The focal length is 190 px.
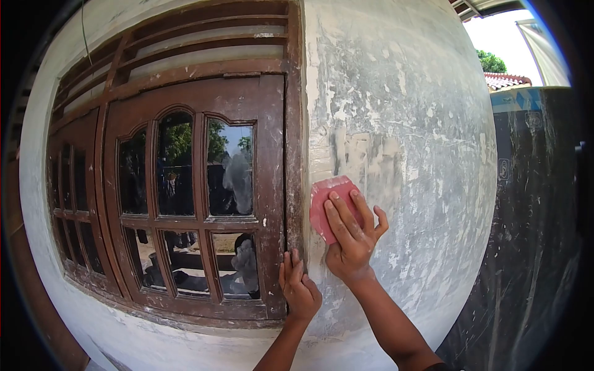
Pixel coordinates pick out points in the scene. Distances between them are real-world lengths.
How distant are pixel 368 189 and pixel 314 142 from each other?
0.492 ft

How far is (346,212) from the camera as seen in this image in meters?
0.275

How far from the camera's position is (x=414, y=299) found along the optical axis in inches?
18.11

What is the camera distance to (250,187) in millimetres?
393

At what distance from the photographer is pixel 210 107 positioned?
348 mm

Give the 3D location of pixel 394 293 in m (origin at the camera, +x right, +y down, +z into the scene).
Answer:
(0.284, 0.299, 0.437)

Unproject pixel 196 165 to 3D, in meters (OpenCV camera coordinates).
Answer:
(-0.213, -0.052, 0.360)

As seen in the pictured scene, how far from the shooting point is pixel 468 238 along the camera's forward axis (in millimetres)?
481

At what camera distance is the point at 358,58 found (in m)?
0.343

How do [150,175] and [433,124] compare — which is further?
[433,124]

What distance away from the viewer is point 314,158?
35.7 cm

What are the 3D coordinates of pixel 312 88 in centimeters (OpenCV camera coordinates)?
(3.2, -20.3, 33.8)

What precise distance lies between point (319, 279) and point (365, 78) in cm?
46.4

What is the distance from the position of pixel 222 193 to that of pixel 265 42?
1.230 ft

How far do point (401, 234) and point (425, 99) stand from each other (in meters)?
0.369

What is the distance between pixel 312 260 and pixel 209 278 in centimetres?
25.1

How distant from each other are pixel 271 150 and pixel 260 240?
0.630 feet

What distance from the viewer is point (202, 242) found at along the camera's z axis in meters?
0.376

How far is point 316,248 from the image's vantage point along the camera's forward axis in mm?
381
